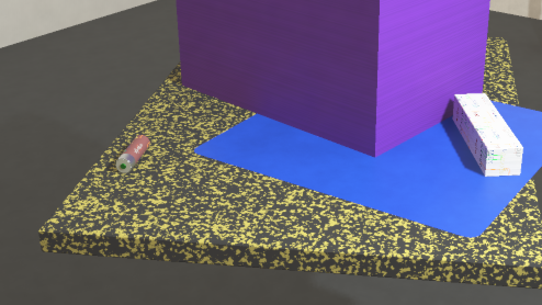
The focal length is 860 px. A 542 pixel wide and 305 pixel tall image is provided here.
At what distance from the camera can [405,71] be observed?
1.090 meters

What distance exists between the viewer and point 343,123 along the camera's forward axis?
3.664 feet

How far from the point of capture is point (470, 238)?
3.008ft

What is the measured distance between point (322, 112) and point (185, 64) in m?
0.276

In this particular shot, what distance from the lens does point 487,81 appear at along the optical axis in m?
1.329

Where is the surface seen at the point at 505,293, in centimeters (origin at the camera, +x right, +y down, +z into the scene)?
(57.2, 34.5, 206.3)

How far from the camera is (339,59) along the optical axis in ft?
3.558

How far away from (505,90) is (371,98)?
1.075 feet

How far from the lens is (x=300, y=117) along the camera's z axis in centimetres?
117.3

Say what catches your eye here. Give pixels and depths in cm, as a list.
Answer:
- box [487,135]: 105.8 cm
- battery [132,154]: 108.2 cm

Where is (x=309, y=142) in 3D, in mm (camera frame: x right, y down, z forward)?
(52, -14, 1145)

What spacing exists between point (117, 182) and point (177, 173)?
0.072 metres

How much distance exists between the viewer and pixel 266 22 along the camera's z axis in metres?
1.158

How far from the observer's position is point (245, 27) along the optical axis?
1191mm
